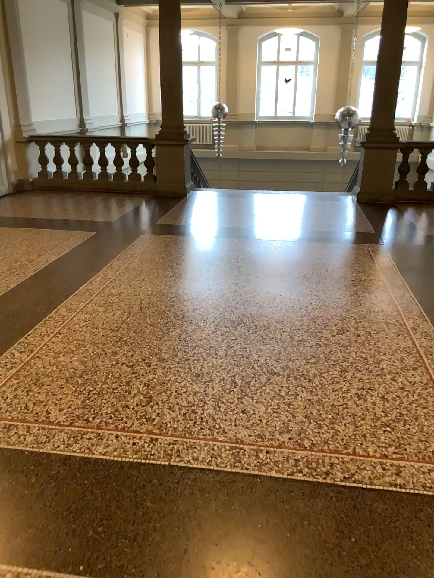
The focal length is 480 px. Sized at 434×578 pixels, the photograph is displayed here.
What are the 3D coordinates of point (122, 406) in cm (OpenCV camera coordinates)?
(-48, 63, 246)

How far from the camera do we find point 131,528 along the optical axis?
5.75ft

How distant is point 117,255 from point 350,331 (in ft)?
8.23

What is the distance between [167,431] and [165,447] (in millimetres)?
112

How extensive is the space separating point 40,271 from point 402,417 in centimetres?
333

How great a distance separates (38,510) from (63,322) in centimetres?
171

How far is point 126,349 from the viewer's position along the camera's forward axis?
3.02 metres

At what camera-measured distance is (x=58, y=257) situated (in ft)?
15.5

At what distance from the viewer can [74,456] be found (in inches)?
83.1

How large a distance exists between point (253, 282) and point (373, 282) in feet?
3.44

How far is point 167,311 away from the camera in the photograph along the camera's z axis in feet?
11.7

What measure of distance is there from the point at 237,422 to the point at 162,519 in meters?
0.67

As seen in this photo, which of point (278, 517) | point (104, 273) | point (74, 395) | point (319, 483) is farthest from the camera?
point (104, 273)

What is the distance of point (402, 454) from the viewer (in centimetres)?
214

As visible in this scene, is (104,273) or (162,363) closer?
(162,363)

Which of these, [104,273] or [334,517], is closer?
[334,517]

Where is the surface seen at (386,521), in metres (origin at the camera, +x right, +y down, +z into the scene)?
(0.64, 0.89, 1.80)

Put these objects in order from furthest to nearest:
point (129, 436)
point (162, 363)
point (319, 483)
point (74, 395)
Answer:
point (162, 363)
point (74, 395)
point (129, 436)
point (319, 483)

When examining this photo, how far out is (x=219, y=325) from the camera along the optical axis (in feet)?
11.1

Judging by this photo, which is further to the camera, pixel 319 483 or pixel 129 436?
pixel 129 436

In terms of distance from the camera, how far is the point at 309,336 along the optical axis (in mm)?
3227

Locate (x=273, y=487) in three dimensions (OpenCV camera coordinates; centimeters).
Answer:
(23, 83, 195)

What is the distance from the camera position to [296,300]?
3816 mm
